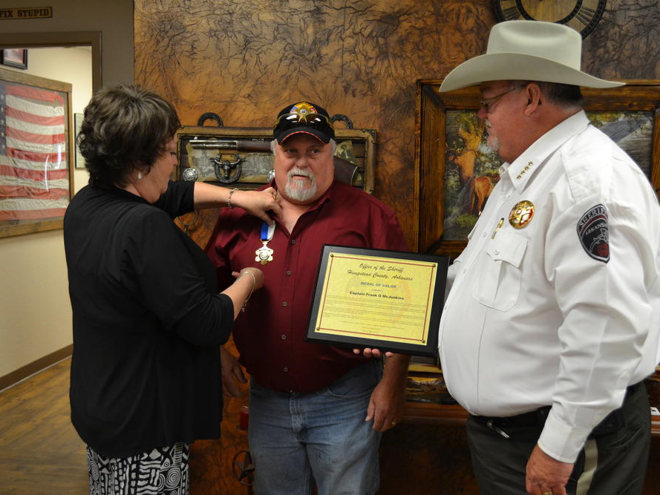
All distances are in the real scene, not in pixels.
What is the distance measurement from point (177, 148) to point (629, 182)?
1.93 metres

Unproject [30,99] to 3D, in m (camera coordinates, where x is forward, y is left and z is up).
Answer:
(5.02, 2.56, 1.26)

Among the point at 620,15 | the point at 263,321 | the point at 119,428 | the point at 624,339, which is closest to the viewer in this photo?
the point at 624,339

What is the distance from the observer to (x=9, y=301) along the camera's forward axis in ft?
15.7

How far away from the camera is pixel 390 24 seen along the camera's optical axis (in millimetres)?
2569

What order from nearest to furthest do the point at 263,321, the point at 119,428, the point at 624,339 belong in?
the point at 624,339, the point at 119,428, the point at 263,321

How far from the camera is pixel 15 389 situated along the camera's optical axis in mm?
4808

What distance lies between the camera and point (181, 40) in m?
2.67

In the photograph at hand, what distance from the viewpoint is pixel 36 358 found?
5144mm

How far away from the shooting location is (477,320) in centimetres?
153

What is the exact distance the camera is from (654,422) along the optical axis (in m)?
2.20

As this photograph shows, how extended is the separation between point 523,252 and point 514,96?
0.43m

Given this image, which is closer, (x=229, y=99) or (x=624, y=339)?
(x=624, y=339)

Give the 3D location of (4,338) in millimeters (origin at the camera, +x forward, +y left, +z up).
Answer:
(4722, 2617, -729)

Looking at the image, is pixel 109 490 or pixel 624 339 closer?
pixel 624 339

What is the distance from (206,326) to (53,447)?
290cm

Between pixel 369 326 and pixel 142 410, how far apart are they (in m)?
0.71

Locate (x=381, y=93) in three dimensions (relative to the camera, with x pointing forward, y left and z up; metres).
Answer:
(2.61, -0.23, 0.68)

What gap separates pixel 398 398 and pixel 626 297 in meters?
0.94

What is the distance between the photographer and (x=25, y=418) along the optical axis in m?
4.25

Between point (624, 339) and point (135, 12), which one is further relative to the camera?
point (135, 12)

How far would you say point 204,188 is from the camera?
7.08 feet

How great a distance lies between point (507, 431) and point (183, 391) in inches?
35.3
